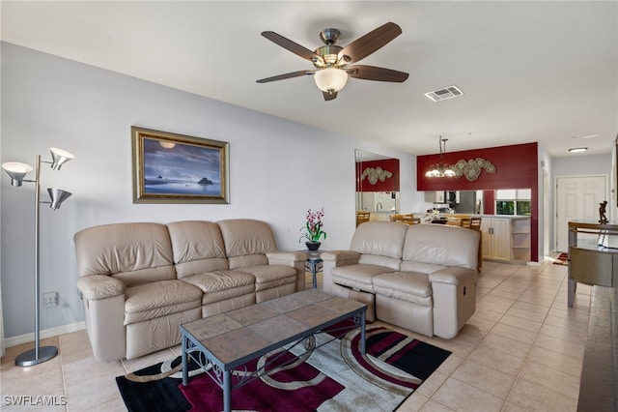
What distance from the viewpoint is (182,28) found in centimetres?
223

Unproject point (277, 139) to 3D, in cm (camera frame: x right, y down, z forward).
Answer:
(-49, -103, 455)

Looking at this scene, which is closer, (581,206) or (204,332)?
(204,332)

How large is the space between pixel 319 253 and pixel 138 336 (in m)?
2.36

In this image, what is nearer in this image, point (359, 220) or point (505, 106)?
point (505, 106)

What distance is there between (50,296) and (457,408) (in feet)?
11.1

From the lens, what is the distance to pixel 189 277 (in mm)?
3025

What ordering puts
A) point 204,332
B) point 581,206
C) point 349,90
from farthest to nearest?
1. point 581,206
2. point 349,90
3. point 204,332

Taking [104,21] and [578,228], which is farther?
[578,228]

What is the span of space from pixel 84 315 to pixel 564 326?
4723mm

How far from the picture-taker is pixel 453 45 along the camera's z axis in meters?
2.45

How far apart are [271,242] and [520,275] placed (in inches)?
174

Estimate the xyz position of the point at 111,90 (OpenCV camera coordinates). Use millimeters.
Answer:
(-2016, -1178, 2998)

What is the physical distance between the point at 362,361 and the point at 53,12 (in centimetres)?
340

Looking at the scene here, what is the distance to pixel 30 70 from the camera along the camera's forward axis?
2.58m

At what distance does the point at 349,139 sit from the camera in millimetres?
5898

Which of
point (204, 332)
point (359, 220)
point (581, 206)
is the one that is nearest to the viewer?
point (204, 332)

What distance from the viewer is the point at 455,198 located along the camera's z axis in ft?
24.5

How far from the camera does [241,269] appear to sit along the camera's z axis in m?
3.37

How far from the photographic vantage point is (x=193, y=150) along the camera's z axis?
142 inches

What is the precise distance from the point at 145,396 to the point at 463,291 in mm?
2604

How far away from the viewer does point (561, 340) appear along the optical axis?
263 cm

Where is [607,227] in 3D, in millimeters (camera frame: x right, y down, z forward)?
(2789, 203, 2740)
